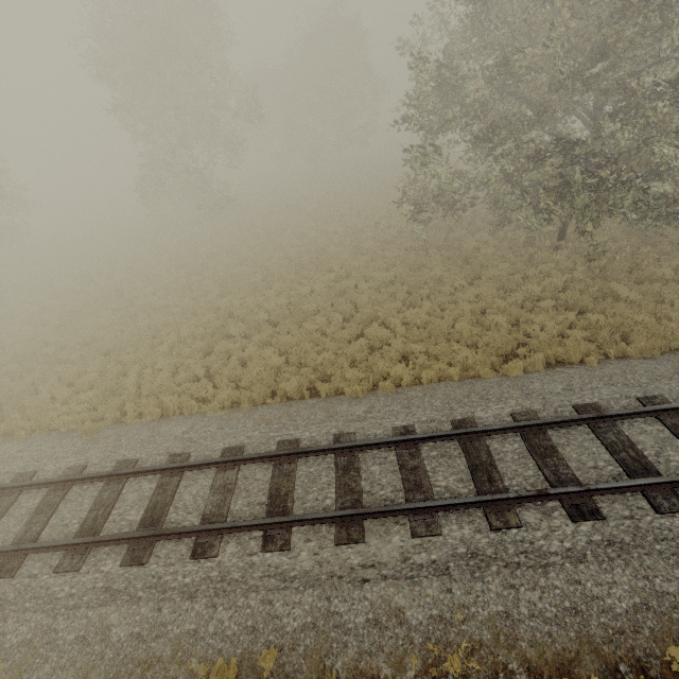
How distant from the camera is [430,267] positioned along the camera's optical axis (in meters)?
15.5

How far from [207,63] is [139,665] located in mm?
33793

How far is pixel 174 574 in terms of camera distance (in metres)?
6.26

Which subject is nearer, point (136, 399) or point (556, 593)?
point (556, 593)

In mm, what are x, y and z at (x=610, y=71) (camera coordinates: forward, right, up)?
(11555, 9226, 9117)

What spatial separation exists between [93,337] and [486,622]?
17.1 meters

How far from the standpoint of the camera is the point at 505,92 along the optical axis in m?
13.0

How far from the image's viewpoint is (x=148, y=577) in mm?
6285

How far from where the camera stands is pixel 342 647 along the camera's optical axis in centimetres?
518

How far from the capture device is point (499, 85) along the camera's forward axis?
11992 millimetres

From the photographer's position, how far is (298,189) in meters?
32.9

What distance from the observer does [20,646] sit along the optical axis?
5.84m

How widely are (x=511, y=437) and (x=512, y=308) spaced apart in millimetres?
5565

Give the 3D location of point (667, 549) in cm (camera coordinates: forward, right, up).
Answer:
(548, 530, -338)

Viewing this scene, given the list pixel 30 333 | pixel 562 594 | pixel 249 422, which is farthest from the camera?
pixel 30 333

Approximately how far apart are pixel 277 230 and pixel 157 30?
14.4 m

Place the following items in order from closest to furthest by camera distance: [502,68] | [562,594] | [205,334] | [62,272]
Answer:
[562,594], [502,68], [205,334], [62,272]

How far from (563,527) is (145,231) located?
3367cm

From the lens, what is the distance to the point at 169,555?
21.4 ft

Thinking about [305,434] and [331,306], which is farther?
[331,306]

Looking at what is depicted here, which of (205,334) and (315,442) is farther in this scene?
(205,334)

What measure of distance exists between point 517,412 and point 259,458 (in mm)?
6089
